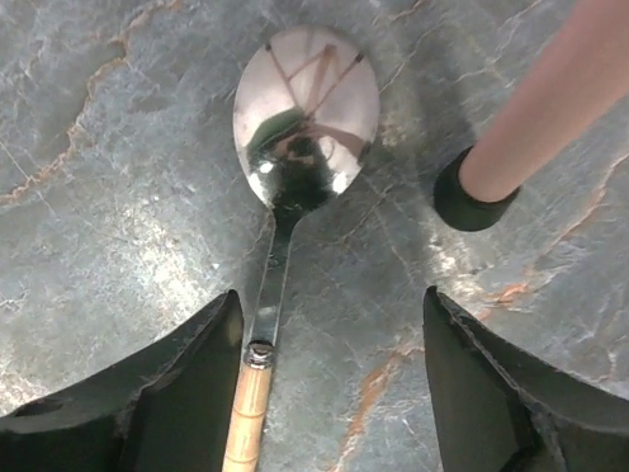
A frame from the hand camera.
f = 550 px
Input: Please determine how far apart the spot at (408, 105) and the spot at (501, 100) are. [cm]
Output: It comes to 2.6 cm.
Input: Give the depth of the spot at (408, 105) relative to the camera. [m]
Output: Close to 0.151 m.
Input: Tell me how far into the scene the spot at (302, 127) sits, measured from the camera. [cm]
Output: I'd estimate 13.3 cm.
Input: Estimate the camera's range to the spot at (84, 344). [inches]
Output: The depth is 6.7 in.
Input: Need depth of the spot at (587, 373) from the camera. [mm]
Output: About 168 mm.
